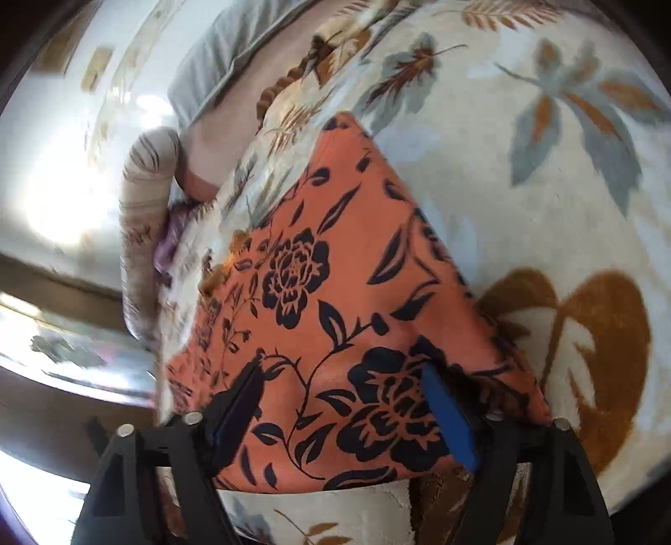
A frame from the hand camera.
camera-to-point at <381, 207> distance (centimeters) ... 13
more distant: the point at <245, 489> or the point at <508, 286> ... point at <245, 489>
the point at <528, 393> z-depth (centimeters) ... 7
